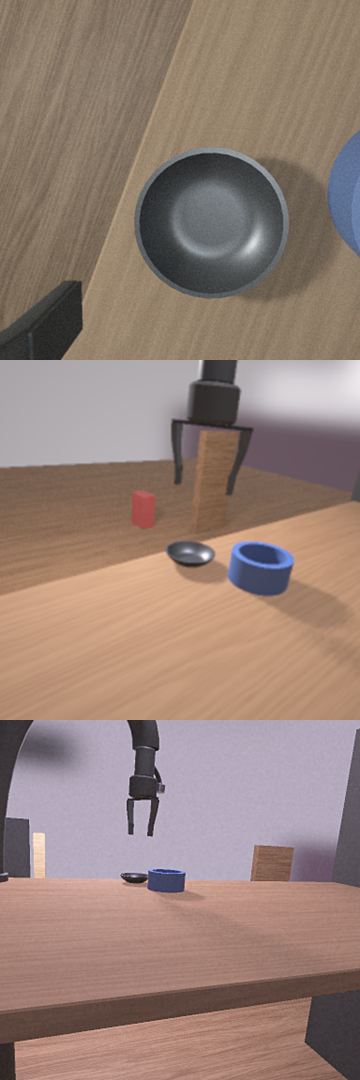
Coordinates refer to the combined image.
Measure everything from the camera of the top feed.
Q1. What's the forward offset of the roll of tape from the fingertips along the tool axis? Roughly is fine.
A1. The axial distance from the jaws to the roll of tape is 84 millimeters.

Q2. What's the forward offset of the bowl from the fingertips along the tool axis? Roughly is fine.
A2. The axial distance from the jaws to the bowl is 129 millimeters.

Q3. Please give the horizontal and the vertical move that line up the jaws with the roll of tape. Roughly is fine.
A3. Getting the TCP in line with the roll of tape takes 67 millimeters to the right and 26 millimeters up.

